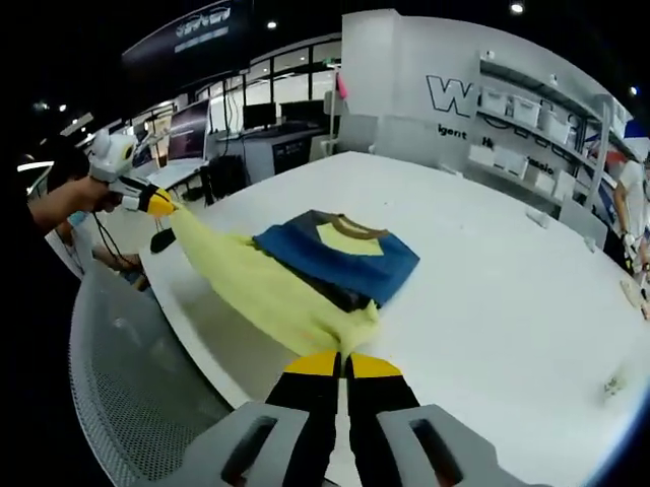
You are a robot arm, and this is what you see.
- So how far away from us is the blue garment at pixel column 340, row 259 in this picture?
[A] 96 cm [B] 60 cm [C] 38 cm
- C
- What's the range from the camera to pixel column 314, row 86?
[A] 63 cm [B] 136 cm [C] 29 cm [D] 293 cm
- D
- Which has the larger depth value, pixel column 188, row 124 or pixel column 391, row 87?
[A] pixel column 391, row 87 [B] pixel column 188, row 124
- A
